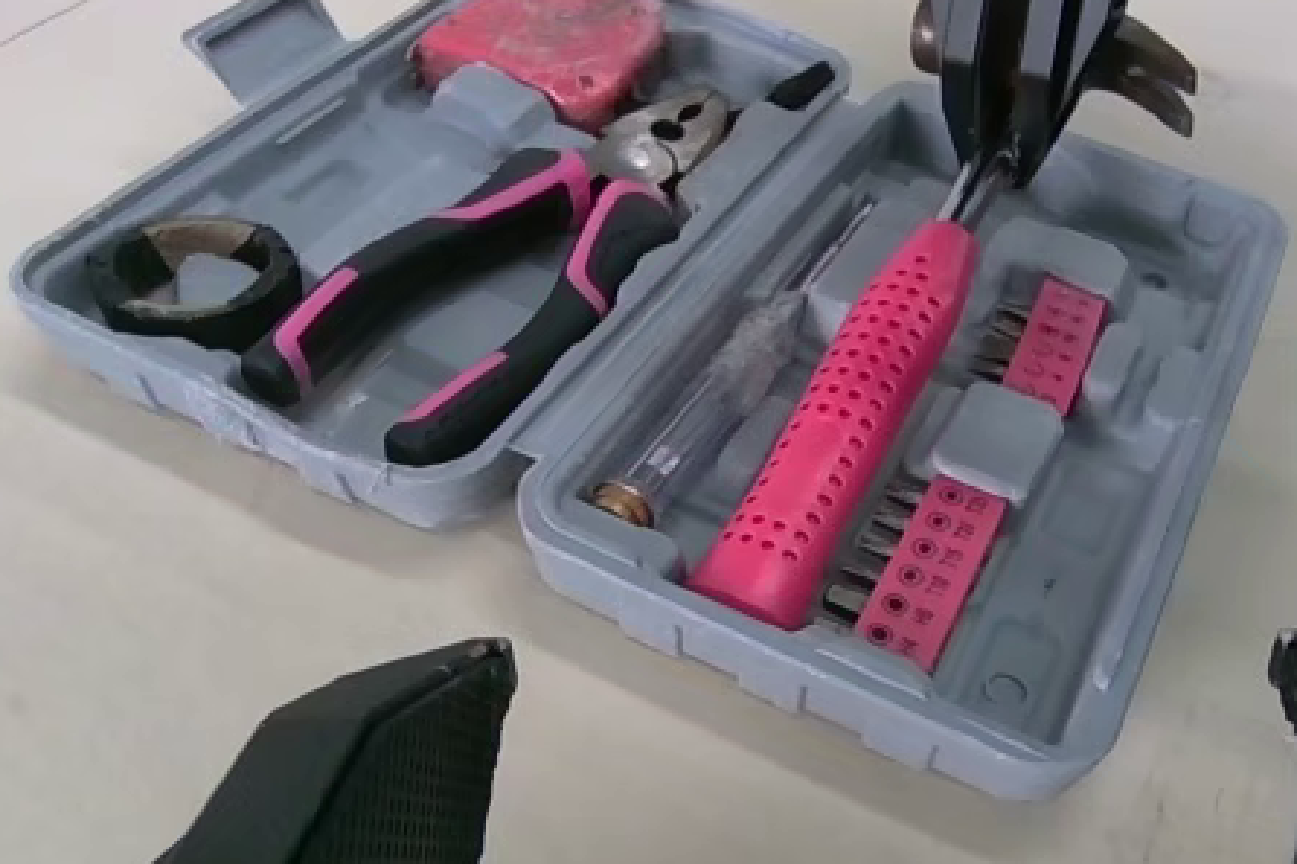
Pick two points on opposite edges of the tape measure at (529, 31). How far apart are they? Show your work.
True size ≈ 5.9 cm
Edge pixels: (450, 10), (650, 65)
Size in the image = √((650 − 450)² + (65 − 10)²) = 207 px
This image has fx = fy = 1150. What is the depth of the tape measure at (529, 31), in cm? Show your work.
Depth = focal length × true size ÷ size in the image = 1150 × 5.9 ÷ 207 = 32.8 cm
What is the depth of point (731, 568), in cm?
21.4
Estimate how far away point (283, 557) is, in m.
0.23
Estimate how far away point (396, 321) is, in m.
0.26
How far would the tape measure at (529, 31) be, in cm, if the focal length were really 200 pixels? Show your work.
Depth = focal length × true size ÷ size in the image = 200 × 5.9 ÷ 207 = 5.7 cm
